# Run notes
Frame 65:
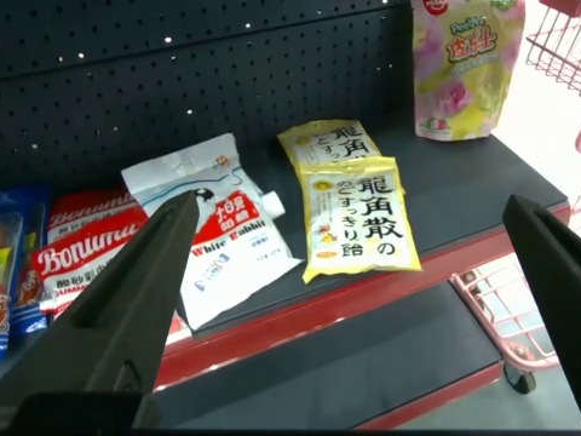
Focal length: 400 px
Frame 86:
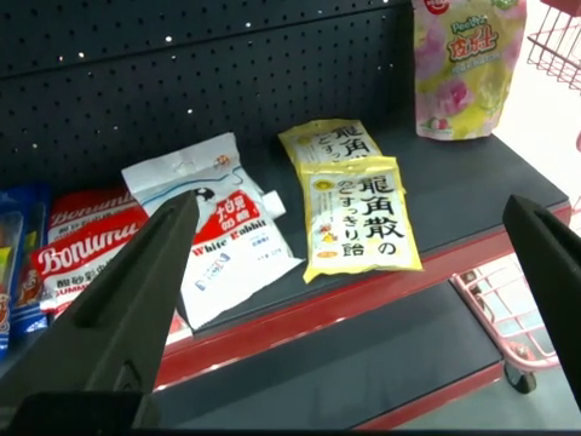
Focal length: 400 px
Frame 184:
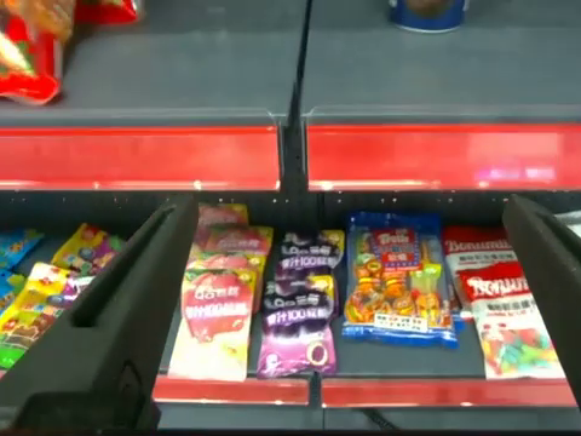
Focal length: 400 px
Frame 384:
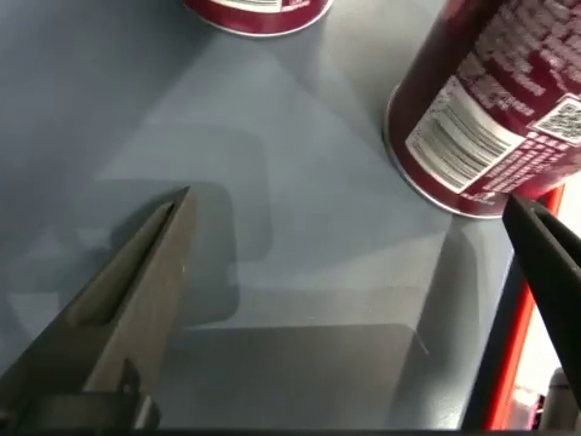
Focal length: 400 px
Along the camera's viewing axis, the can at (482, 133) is 103 millimeters out.
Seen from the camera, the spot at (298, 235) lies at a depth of 127 millimeters.
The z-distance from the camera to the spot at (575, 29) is 73 millimeters.
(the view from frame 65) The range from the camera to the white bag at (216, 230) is 456 millimeters.
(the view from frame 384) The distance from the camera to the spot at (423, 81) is 116 millimeters.
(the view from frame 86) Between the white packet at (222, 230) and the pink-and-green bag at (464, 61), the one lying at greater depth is the pink-and-green bag.
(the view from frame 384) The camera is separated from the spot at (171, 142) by 137 millimeters.
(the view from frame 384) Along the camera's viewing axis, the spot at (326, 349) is 115 millimeters out.
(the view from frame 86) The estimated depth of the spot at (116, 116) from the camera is 529 millimeters.
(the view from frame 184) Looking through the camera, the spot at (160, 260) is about 97 millimeters away.
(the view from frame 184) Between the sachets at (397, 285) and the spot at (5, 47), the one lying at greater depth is the sachets at (397, 285).
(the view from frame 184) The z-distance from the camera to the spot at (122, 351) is 77 millimeters.
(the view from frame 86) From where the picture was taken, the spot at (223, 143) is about 519 millimeters away.
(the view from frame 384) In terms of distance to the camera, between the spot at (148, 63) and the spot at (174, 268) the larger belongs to the spot at (148, 63).
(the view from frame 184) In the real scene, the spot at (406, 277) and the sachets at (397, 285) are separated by 19 millimeters, point to point.
